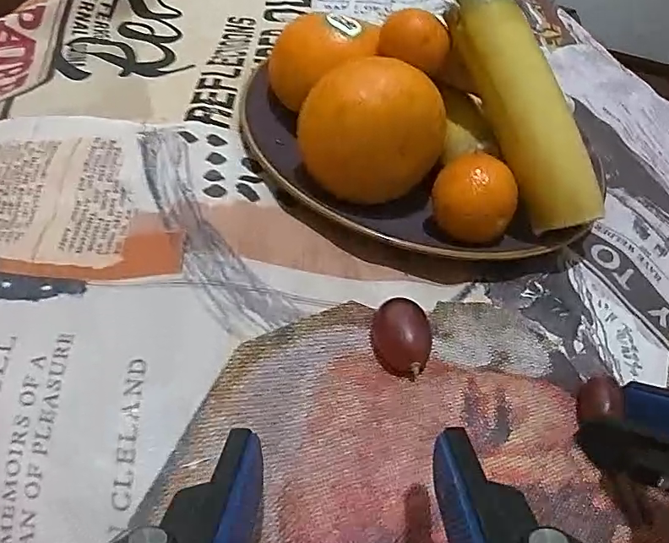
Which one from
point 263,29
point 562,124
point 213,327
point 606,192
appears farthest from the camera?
point 263,29

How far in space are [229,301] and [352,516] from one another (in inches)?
3.29

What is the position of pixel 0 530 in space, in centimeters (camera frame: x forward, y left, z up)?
(11.1, 9.5, -7.0)

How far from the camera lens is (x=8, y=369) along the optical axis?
0.140 m

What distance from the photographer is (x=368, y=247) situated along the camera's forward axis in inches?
8.36

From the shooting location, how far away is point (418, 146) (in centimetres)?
20.0

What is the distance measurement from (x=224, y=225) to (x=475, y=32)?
0.423 ft

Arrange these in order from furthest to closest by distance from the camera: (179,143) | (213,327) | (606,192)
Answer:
(606,192) > (179,143) > (213,327)

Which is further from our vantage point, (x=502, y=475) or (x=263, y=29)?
(x=263, y=29)

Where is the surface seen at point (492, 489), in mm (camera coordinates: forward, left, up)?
(87, -29, -40)

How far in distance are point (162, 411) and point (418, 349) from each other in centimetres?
8.5

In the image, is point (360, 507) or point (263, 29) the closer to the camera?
point (360, 507)

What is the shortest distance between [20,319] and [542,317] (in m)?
0.196

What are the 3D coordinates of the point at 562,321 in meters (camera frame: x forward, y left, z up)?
(0.197, -0.093, -0.019)

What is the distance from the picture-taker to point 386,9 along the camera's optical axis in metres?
0.435

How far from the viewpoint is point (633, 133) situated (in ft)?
1.056

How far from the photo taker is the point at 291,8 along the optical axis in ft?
1.362

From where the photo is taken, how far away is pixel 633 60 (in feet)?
6.162

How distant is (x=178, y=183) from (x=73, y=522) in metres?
0.144

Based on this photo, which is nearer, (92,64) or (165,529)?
(165,529)

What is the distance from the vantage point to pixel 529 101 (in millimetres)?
193

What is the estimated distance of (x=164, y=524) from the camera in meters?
0.083

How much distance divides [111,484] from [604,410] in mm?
161
